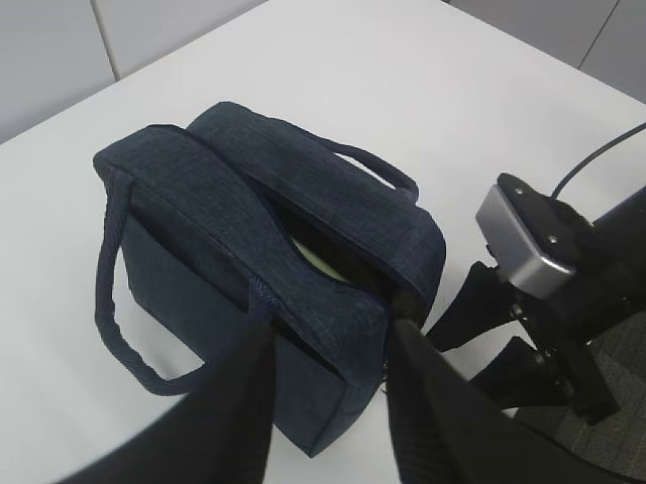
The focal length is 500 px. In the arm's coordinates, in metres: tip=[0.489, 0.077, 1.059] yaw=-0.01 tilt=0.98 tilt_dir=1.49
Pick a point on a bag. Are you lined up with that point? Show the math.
Bag: at (274, 233)
Spot straight below the gripper: below the image
Offset right in the image ≈ -0.020 m
Offset up in the image ≈ 0.122 m
Image right, in the arm's axes = (cos(yaw), sin(yaw)) = (cos(-0.01), sin(-0.01)) = (1.000, -0.010)
Image up, in the arm's axes = (-sin(yaw), cos(yaw)) = (0.010, 1.000)
Move = offset right · image right + offset up · image up = -0.020 · (1.000, -0.010) + 0.122 · (0.010, 1.000) = (-0.019, 0.122) m
Target = tip + move = (0.489, 0.077) + (-0.019, 0.122) = (0.470, 0.199) m
Length of the move = √((-0.019)² + 0.122²) = 0.123 m
Lined up (within 0.02 m)? 0.123 ≥ 0.02, so no
